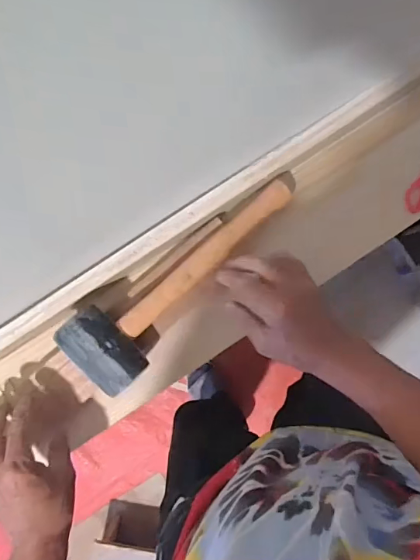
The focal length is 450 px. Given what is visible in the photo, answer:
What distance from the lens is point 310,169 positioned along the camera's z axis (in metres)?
0.575

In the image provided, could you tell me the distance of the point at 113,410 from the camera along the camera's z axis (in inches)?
22.15

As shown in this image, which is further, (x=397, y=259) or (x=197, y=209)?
(x=397, y=259)

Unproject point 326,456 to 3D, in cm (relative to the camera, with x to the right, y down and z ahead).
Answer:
(12.1, 18.3, 43.9)

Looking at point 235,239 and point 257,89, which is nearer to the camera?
point 235,239

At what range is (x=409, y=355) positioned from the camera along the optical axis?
1566mm

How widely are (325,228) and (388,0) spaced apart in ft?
0.978

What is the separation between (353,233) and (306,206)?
0.369ft

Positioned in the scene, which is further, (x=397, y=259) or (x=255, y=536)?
(x=397, y=259)

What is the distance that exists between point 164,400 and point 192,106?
0.998m

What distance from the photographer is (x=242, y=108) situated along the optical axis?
26.51 inches

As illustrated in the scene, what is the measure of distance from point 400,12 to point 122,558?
1.388m

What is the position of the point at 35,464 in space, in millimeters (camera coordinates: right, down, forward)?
(-176, 189, 454)

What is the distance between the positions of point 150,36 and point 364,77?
0.295 m

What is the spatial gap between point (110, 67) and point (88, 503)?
1.288 m

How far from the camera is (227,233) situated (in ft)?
1.781

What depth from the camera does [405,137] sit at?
62.3 centimetres

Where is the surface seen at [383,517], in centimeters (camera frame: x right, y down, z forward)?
(13.9, 19.0, 33.0)

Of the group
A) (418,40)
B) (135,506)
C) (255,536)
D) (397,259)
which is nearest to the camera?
(255,536)

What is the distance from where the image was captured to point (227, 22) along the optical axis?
0.631m

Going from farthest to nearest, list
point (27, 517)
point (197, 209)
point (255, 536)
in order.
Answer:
point (197, 209), point (27, 517), point (255, 536)

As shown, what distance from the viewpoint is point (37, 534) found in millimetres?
428

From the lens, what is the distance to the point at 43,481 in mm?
447
